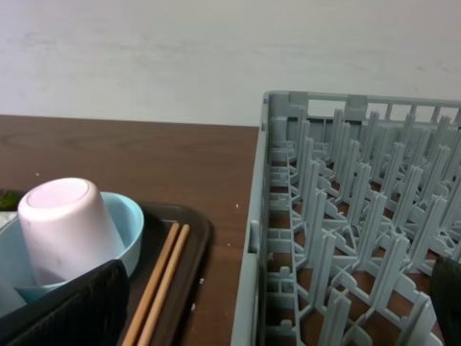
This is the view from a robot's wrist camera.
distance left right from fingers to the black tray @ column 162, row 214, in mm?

Left: 130 mm

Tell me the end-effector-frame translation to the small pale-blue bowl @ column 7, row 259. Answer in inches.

Left: 8.7 in / down: 4.1 in / forward: 5.1 in

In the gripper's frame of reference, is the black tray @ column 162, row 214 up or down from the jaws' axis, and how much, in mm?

Down: 128 mm

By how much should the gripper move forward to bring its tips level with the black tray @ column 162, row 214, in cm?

Approx. 24.1 cm

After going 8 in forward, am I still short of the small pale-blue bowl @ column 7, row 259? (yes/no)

No

